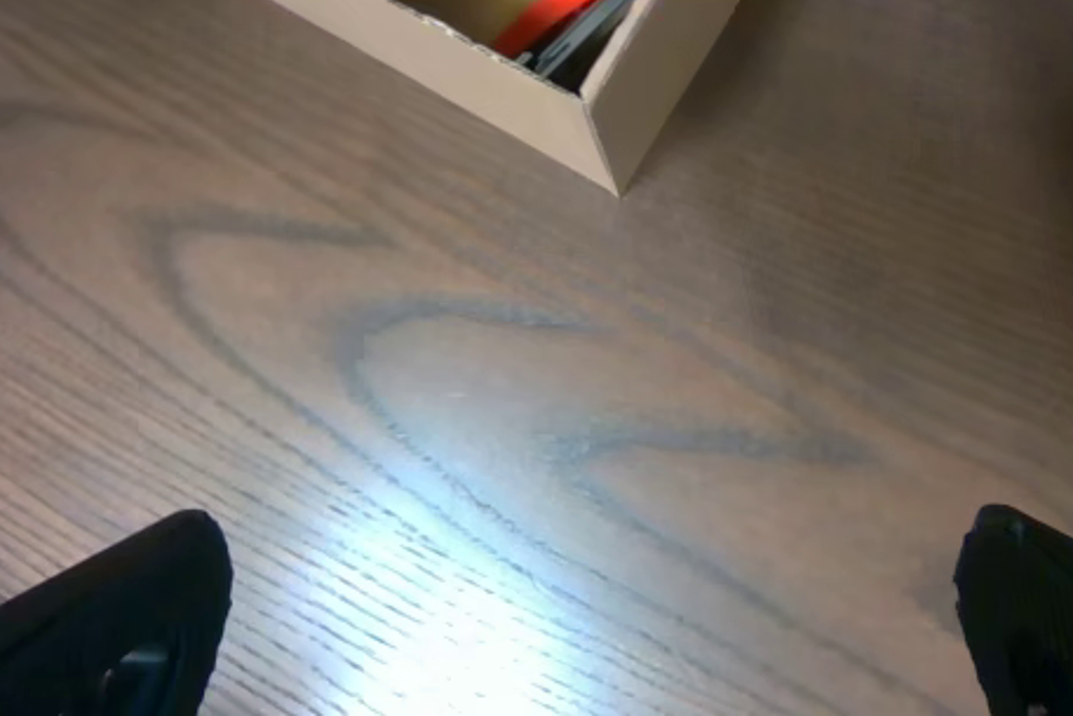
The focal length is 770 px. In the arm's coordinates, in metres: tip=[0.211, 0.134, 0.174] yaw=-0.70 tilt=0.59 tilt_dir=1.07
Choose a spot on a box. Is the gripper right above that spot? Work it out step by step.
Box: pixel (409, 12)
Where the gripper would land: (651, 462)
Error right in the picture ≈ -0.057 m
Error up in the picture ≈ 0.122 m
Picture right, in the arm's axes = (cos(yaw), sin(yaw)) = (cos(-0.70), sin(-0.70)) = (0.765, -0.644)
Picture up, in the arm's axes = (-sin(yaw), cos(yaw)) = (0.644, 0.765)
Move = error right * picture right + error up * picture up = -0.057 * (0.765, -0.644) + 0.122 * (0.644, 0.765) = (0.035, 0.130) m
New position = tip + move = (0.211, 0.134) + (0.035, 0.130) = (0.246, 0.264) m
Distance to move = sqrt(0.035^2 + 0.130^2) = 0.135 m
Lined up (within 0.02 m)? 0.135 >= 0.02, so no
